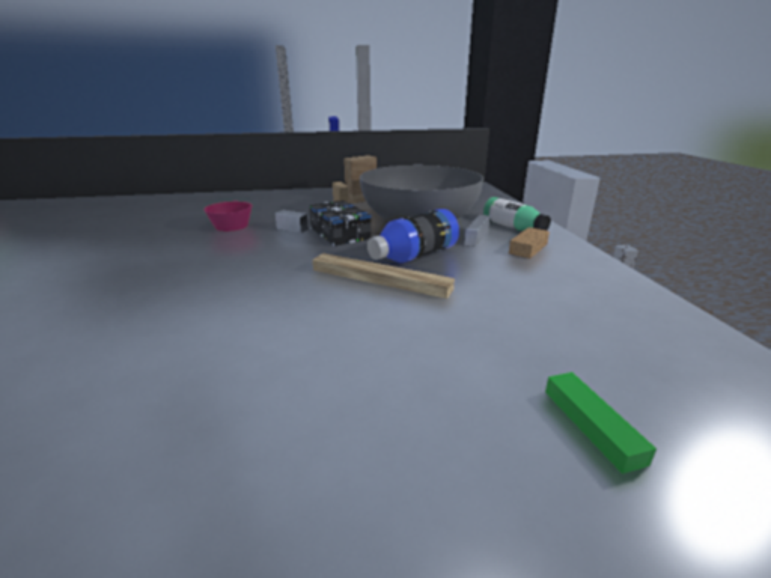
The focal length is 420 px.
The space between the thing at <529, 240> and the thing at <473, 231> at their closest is 2in.
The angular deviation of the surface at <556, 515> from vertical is 90 deg.
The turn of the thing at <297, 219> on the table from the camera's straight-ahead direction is 64 deg.
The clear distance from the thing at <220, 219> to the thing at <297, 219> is 2in.
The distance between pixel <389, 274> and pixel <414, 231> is 3in.
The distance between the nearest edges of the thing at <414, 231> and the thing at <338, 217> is 3in.
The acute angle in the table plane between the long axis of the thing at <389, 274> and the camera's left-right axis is 26 deg.
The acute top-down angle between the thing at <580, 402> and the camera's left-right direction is 74 deg.
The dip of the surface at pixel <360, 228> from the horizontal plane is 90 deg.
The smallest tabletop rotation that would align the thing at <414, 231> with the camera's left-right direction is 39 deg.
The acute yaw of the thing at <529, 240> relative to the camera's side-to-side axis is 53 deg.
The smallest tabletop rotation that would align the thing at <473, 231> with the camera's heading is 26 deg.
